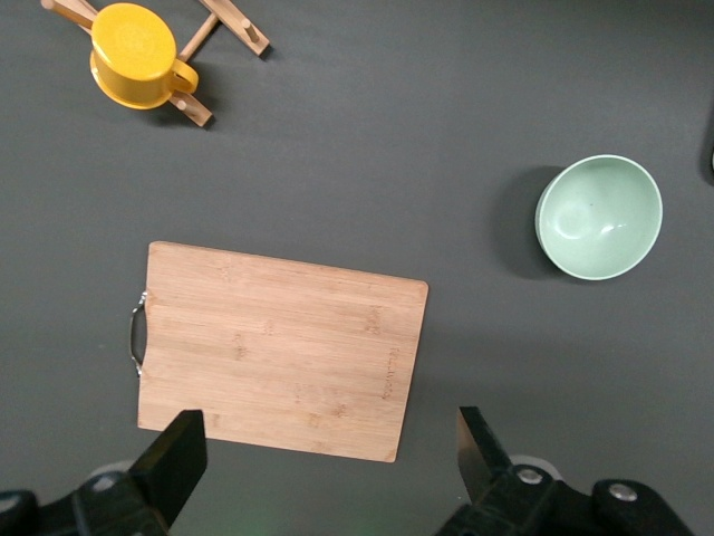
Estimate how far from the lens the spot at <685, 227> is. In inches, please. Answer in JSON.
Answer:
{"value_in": 20.4}
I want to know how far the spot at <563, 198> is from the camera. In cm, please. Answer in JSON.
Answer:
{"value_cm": 50.1}
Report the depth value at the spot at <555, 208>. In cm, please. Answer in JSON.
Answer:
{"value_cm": 50.2}
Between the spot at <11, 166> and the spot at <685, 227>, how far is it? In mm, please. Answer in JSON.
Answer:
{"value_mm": 797}
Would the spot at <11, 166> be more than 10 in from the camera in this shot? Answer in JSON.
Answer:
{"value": true}
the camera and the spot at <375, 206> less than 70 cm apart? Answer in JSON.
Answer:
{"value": true}
